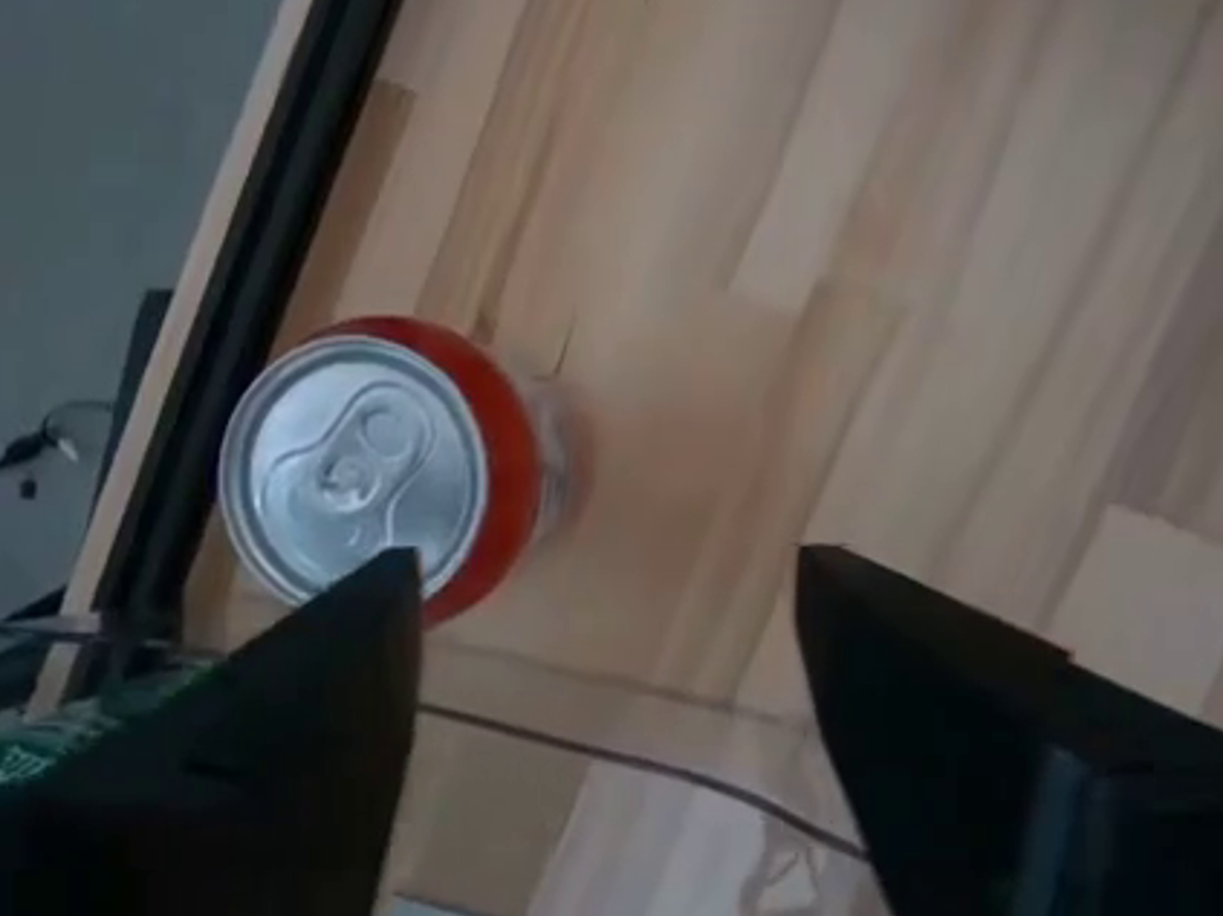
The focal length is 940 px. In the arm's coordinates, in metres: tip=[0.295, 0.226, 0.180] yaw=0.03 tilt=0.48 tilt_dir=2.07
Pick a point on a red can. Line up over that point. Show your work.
Red can: pixel (368, 472)
Going straight down, the gripper lands at: (687, 535)
Gap right in the image ≈ -0.052 m
Gap up in the image ≈ 0.016 m
Image right, in the arm's axes = (cos(yaw), sin(yaw)) = (cos(0.03), sin(0.03)) = (1.000, 0.030)
Image up, in the arm's axes = (-sin(yaw), cos(yaw)) = (-0.030, 1.000)
Move = gap right × image right + gap up × image up = -0.052 × (1.000, 0.030) + 0.016 × (-0.030, 1.000) = (-0.052, 0.014) m
Target = tip + move = (0.295, 0.226) + (-0.052, 0.014) = (0.243, 0.240) m
Distance to move = √((-0.052)² + 0.014²) = 0.054 m
Already lined up (within 0.02 m)? 0.054 ≥ 0.02, so no
